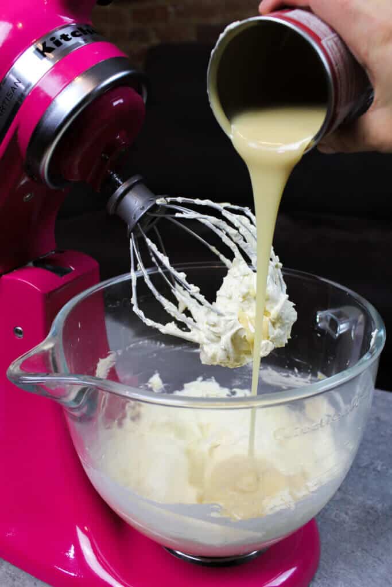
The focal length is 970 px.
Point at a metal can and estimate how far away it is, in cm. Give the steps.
Pixel: (286, 70)
Edges: (210, 59), (368, 80)
Size in pixels = √((368 − 210)² + (80 − 59)²) = 159 px
True size ≈ 9.7 cm
Depth = focal length × true size / size in pixels = 970 × 9.7 / 159 = 59.2 cm
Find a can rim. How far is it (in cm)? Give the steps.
Pixel: (296, 29)
Edges: (216, 42), (335, 98)
Size in pixels = √((335 − 216)² + (98 − 42)²) = 132 px
True size ≈ 7.4 cm
Depth = focal length × true size / size in pixels = 970 × 7.4 / 132 = 54.4 cm
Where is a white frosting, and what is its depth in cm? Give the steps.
Pixel: (220, 454)
Edges: (99, 450), (342, 459)
Size in pixels = √((342 − 99)² + (459 − 450)²) = 243 px
True size ≈ 15.6 cm
Depth = focal length × true size / size in pixels = 970 × 15.6 / 243 = 62.3 cm
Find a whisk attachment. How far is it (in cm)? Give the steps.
Pixel: (234, 292)
Edges: (156, 199), (263, 355)
Size in pixels = √((263 − 156)² + (355 − 199)²) = 189 px
True size ≈ 12.8 cm
Depth = focal length × true size / size in pixels = 970 × 12.8 / 189 = 65.7 cm
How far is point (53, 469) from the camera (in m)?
0.68
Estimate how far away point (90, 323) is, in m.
0.68
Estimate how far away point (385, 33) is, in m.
0.57
